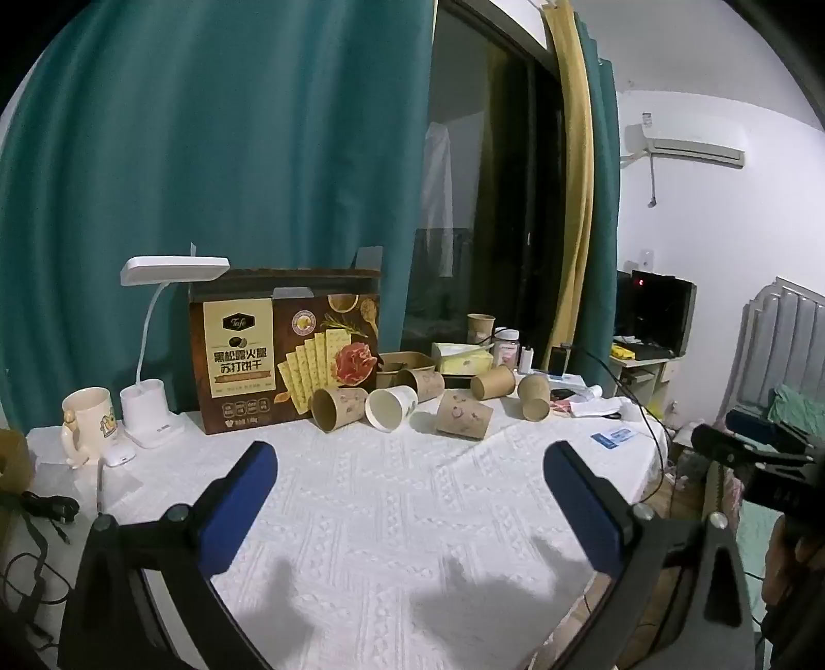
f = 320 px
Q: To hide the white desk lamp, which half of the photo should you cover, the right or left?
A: Left.
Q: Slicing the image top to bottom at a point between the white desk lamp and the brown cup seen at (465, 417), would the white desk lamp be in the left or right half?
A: Left.
